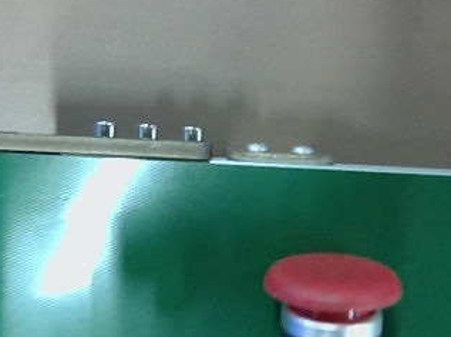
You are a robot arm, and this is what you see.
**I need the width of the red-capped button. Use mm. Just the number.**
22

**Before I go further, how long is the red-capped button, in mm? Just the number.**
43

**Can you tell how far the red-capped button is from the camera, in mm? Just the number.**
202

